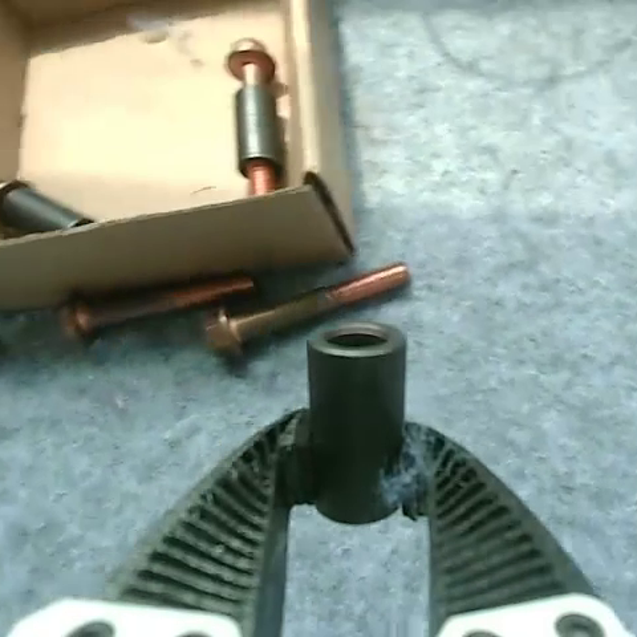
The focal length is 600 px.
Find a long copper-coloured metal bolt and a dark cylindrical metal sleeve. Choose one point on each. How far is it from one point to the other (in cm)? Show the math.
Long copper-coloured metal bolt: pixel (228, 332), depth ≈ 20.7 cm
Dark cylindrical metal sleeve: pixel (356, 361), depth ≈ 10.3 cm
Gap in the image plane ≈ 5.1 cm
Depth gap = 20.7 − 10.3 = 10.4 cm
Straight-line distance = √(gap in the image plane² + depth gap²) = √(5.1² + 10.4²) = 11.6 cm
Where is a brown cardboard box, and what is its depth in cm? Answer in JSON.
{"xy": [96, 100], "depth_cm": 26.6}
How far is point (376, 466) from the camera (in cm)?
10.9
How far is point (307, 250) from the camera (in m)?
0.212
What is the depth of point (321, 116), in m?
0.193
